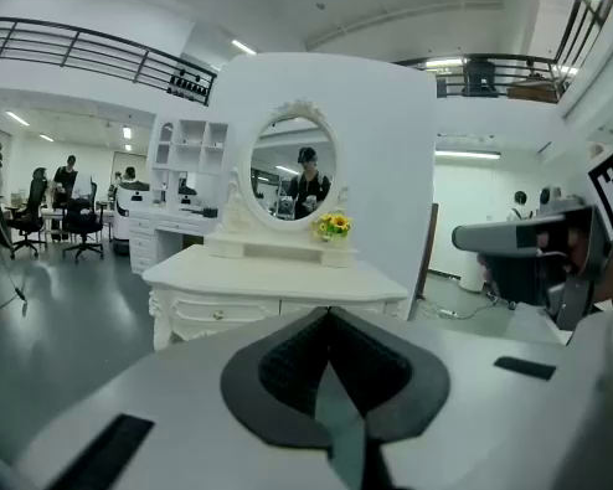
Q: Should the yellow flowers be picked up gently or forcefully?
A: Gently
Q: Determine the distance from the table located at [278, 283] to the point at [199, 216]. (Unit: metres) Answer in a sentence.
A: The distance from the table located at [278, 283] to the point at [199, 216] is 1.79 metres.
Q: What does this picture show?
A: A wide-angle view from a gripper shows a bright white indoor space with a dressing table, shelves, office chairs and a few people in the background.
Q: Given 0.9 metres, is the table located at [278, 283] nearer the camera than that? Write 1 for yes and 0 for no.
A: 1
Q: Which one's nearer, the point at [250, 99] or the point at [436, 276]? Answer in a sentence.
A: From the camera's viewpoint, the closer of the point at [250, 99] and the point at [436, 276] is the point at [250, 99].
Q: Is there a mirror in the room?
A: Yes, an oval mirror stands on the white dressing table.
